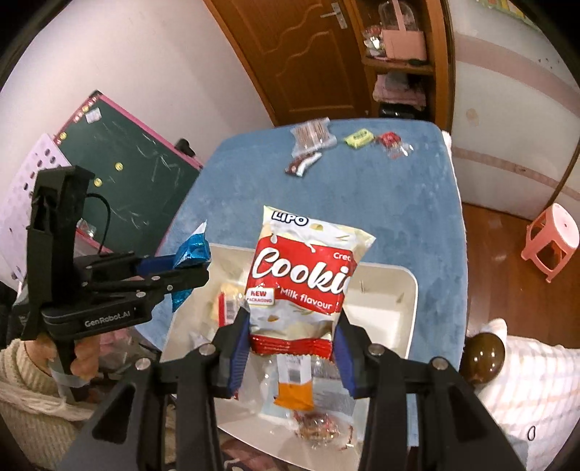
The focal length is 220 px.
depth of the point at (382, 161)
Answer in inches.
15.7 in
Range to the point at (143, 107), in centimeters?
74.1 cm
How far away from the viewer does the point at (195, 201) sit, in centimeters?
55.3 cm
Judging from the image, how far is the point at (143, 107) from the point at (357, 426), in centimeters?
133.6 cm
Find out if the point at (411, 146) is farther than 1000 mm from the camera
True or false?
false
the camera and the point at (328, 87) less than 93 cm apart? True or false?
false
